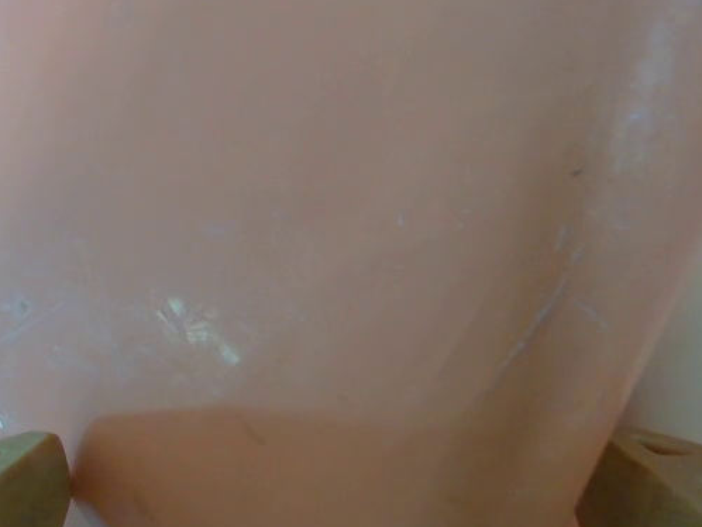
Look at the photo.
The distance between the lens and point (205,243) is 3.5 inches.
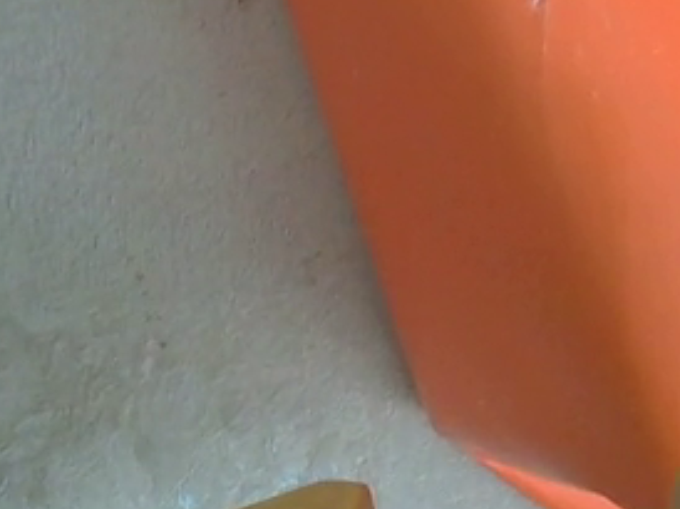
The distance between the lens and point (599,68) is 4.0 inches.
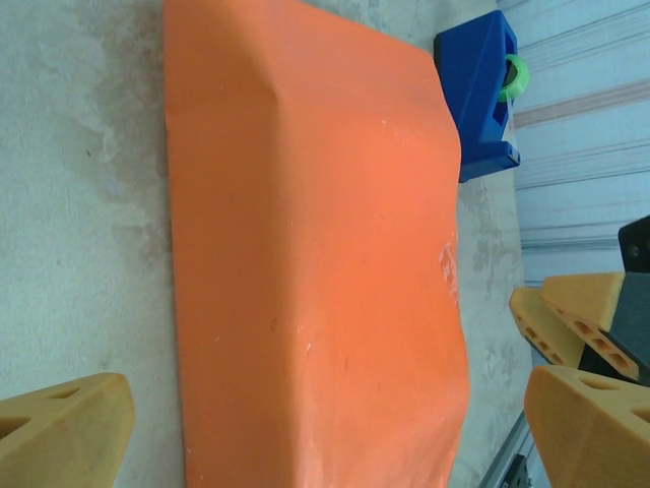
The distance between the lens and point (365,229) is 6.5 inches.
